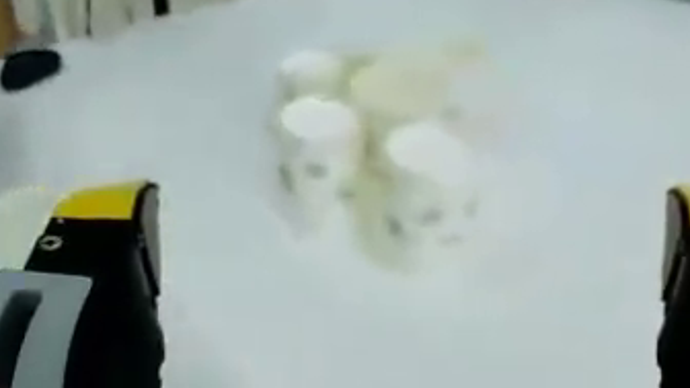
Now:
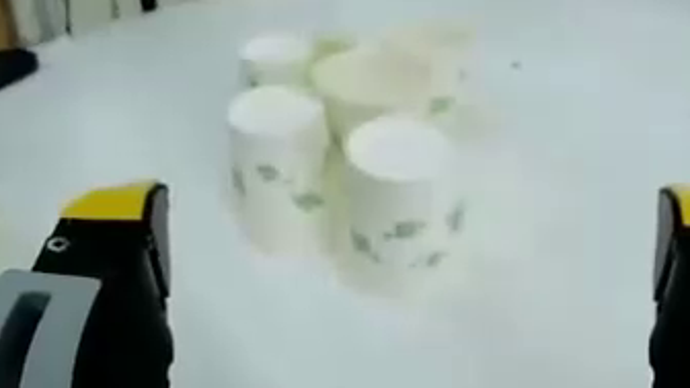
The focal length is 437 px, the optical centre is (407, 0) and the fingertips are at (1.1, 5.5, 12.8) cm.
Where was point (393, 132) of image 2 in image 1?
[426, 139]
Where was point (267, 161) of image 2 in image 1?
[315, 161]
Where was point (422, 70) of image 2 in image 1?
[439, 82]
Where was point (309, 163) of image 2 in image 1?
[348, 163]
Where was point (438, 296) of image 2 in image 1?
[456, 291]
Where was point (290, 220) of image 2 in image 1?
[333, 212]
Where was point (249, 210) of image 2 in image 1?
[298, 202]
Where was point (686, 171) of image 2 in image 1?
[684, 176]
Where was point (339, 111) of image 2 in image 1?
[375, 119]
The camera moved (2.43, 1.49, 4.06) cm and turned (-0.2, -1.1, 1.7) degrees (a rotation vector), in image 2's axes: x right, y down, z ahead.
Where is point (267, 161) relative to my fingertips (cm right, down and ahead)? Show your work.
Same point in image 1: (315, 161)
Lens distortion: too large to triangulate
Depth by eye ~ 19.7 cm
Right of the camera ~ -6.9 cm
Down from the camera ~ 7.9 cm
Offset = (right, down, depth) - fingertips = (-6.9, 7.9, 19.7) - (1.1, 5.5, 12.8) = (-8.0, 2.4, 6.9) cm
Between the fingers? no
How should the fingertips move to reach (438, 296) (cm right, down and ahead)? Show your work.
Same point in image 1: (456, 291)
Lens distortion: too large to triangulate
Depth by eye ~ 18.7 cm
Right of the camera ~ 1.6 cm
Down from the camera ~ 15.2 cm
Offset = (right, down, depth) - fingertips = (1.6, 15.2, 18.7) - (1.1, 5.5, 12.8) = (0.5, 9.7, 5.9) cm
Between the fingers? no
